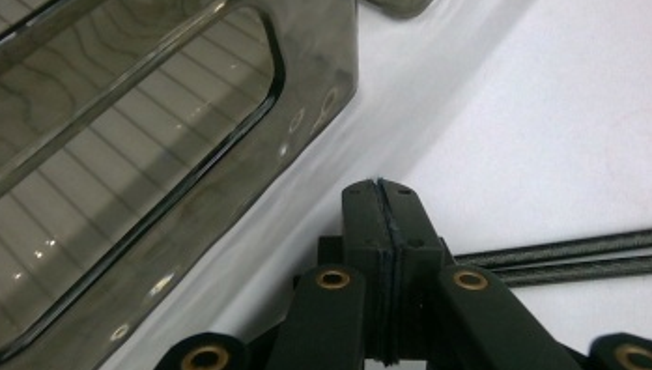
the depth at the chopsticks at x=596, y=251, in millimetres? The depth is 110 mm.
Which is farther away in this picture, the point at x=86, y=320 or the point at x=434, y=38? The point at x=434, y=38 is the farther one.
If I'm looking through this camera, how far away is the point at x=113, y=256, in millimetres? 88 mm from the camera.
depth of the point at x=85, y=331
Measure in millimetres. Close to 94 mm.
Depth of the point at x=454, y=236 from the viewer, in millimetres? The depth is 117 mm.
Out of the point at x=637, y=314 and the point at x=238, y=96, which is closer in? The point at x=637, y=314 is closer.
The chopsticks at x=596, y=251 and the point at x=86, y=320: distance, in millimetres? They're about 132 mm apart.
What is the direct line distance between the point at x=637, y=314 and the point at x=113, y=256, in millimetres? Just about 130 mm.
